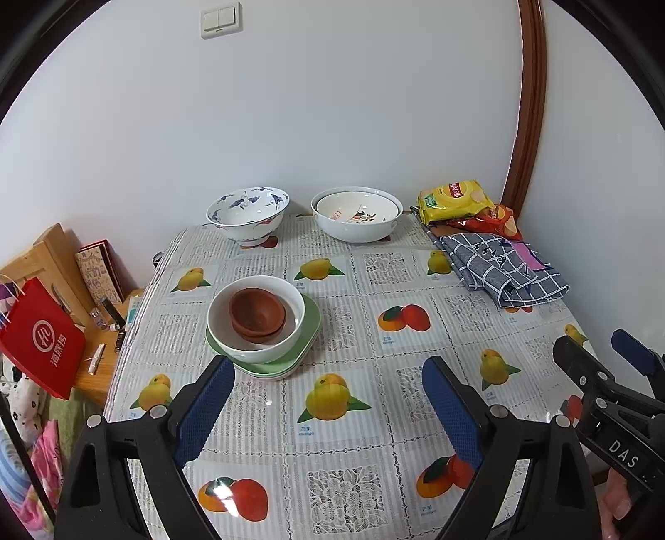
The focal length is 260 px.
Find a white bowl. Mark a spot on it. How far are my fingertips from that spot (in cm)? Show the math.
Where the fingertips would meet: at (328, 356), depth ≈ 13.1 cm
White bowl: at (239, 350), depth ≈ 26.0 cm
Forward = object depth − fingertip depth = 26.0 − 13.1 = 12.9 cm
Right of the fingertips ≈ -9.7 cm
Down from the fingertips ≈ 3.2 cm
Total distance = √(forward² + right² + down²) = √(12.9² + (-9.7)² + 3.2²) = 16.5 cm
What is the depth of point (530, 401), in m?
0.258
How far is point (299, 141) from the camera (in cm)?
51.2
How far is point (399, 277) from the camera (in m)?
0.450
